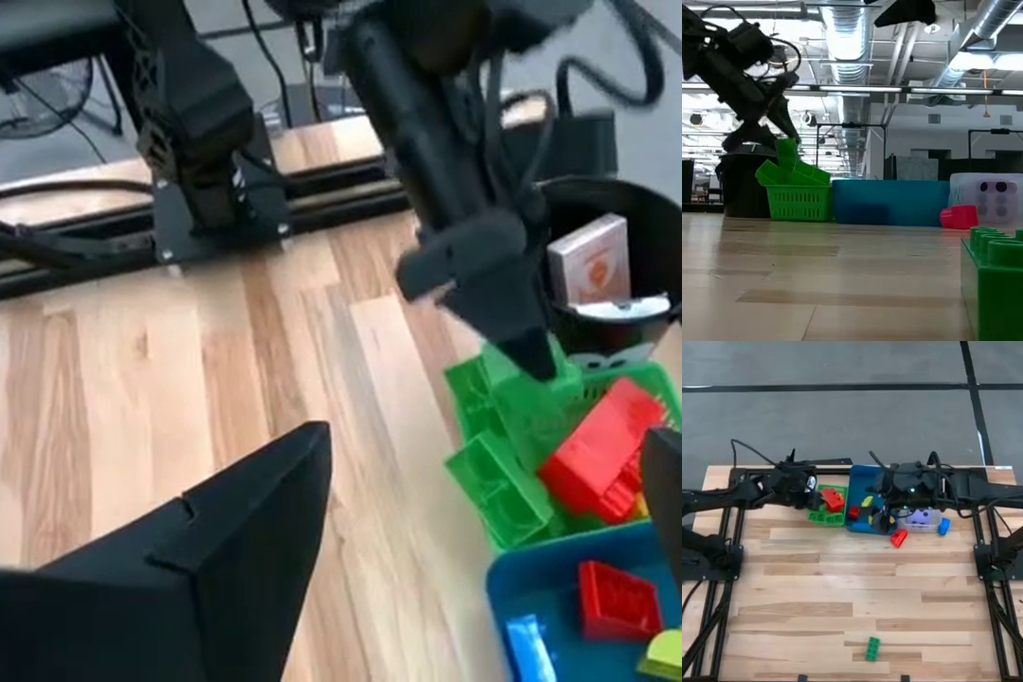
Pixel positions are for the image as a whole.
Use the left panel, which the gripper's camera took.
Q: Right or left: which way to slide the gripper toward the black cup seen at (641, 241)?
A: Right.
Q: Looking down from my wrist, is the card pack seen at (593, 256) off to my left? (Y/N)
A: N.
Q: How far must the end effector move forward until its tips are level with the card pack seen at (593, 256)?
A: About 38.1 centimetres.
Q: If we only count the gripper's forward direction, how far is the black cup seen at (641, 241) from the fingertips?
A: About 39.0 centimetres.
